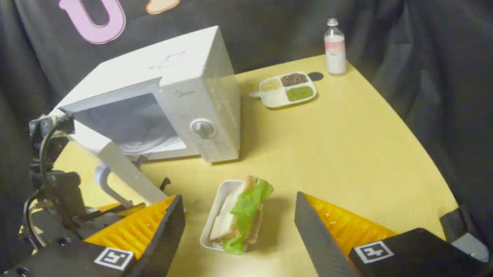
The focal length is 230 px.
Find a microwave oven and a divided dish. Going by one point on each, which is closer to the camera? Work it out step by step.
Microwave oven: at (178, 93), depth ≈ 36.8 cm
Divided dish: at (287, 90), depth ≈ 61.6 cm
Comparison: 36.8 < 61.6
Answer: microwave oven
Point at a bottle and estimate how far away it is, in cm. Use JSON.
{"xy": [335, 48], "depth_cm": 56.1}
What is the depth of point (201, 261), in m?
0.304
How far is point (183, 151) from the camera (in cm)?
51.8
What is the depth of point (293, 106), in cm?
57.3
